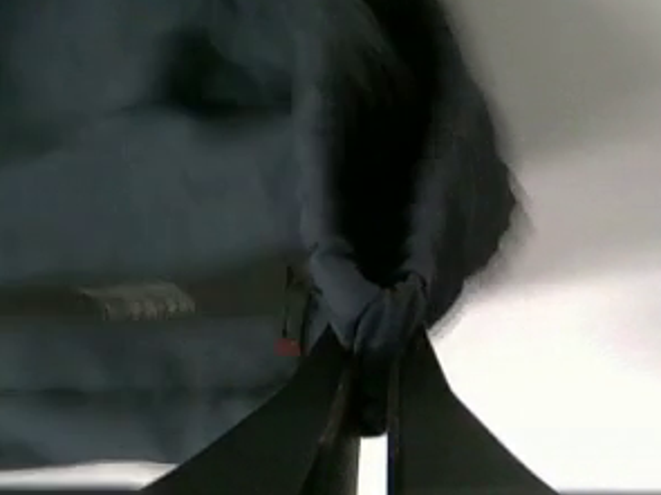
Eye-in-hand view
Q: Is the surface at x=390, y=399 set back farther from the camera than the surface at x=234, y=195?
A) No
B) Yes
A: A)
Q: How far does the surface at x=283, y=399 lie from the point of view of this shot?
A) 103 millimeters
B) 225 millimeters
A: A)
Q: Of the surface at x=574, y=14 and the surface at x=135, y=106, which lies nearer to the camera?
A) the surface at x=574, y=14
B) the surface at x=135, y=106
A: A)
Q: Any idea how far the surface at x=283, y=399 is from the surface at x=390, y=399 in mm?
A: 13 millimeters.
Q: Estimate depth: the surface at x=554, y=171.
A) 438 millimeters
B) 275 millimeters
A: B)
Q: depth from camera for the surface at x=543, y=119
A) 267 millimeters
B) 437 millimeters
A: A)
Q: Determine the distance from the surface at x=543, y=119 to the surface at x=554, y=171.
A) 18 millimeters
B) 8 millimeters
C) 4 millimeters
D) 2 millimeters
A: A)
